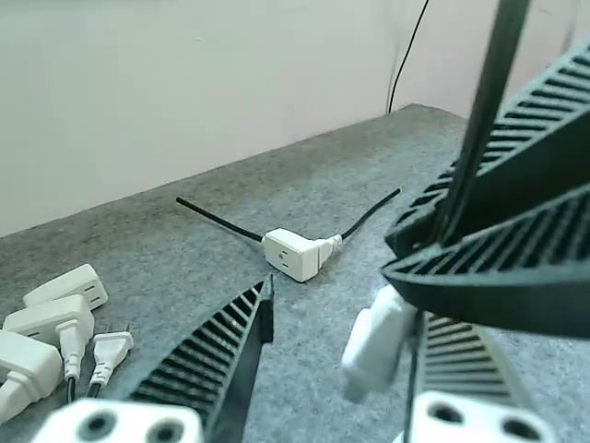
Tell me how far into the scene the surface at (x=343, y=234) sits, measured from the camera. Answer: The surface at (x=343, y=234) appears at a camera distance of 14.4 inches.
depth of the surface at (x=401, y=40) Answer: From the viewpoint of this photo, the surface at (x=401, y=40) is 25.8 inches away.
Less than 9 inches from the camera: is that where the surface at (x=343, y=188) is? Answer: nope
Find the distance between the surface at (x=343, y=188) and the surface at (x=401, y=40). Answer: The direct distance between the surface at (x=343, y=188) and the surface at (x=401, y=40) works out to 13.1 inches.
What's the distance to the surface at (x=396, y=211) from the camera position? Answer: The camera is separated from the surface at (x=396, y=211) by 16.4 inches.
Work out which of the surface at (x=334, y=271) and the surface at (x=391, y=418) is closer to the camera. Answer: Weighing the surface at (x=334, y=271) against the surface at (x=391, y=418) for camera distance, the nearer is the surface at (x=391, y=418).
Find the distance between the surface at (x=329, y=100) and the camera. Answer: The distance from the camera to the surface at (x=329, y=100) is 23.9 inches.
